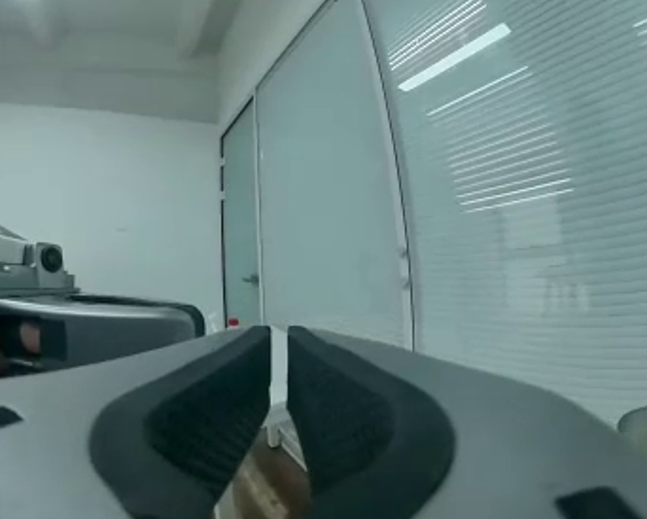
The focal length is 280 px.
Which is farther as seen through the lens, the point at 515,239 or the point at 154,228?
the point at 154,228

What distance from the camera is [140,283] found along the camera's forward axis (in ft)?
7.424

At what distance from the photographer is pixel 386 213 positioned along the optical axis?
3.139ft

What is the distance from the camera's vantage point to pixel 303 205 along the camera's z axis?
1.378 meters

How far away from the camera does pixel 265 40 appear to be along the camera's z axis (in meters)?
1.542

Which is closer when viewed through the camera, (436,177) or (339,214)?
(436,177)

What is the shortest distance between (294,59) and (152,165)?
68.85 inches

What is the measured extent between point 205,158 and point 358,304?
220.5cm

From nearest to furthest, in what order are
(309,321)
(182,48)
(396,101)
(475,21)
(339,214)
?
(475,21) → (396,101) → (339,214) → (309,321) → (182,48)

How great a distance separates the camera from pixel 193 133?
2.433m

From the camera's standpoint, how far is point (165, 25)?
6.493 feet

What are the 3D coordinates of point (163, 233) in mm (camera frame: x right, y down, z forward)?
(-1442, -181, 2347)

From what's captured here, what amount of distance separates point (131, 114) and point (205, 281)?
5.867 ft

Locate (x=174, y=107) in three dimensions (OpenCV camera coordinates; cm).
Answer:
(-147.8, -148.2, 231.5)

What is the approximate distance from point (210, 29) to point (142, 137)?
1.389m

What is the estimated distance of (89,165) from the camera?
194.3 centimetres

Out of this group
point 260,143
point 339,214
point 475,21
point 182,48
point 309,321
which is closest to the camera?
point 475,21

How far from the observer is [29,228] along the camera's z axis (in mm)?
1700

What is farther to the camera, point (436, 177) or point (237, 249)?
point (237, 249)

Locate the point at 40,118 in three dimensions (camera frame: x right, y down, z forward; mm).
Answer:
(-2598, -1152, 1627)

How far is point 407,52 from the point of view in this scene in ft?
2.577

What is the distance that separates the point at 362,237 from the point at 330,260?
0.224 m

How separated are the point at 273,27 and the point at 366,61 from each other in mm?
1047
